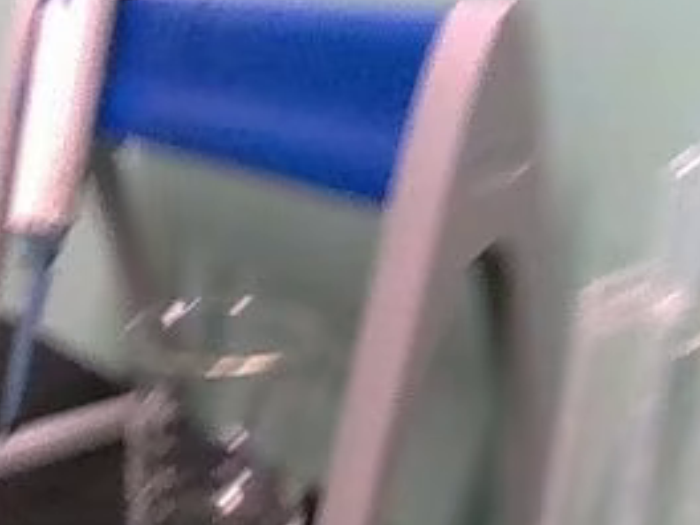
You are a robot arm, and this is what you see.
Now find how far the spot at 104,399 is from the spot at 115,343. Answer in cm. approximately 4.9 cm
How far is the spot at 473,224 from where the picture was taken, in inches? approximately 14.1 in
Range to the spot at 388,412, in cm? approximately 35.3 cm
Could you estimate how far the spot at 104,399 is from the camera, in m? approximately 0.674 m
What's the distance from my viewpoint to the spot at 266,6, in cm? approximately 41.7 cm
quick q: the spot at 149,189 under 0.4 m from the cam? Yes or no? no
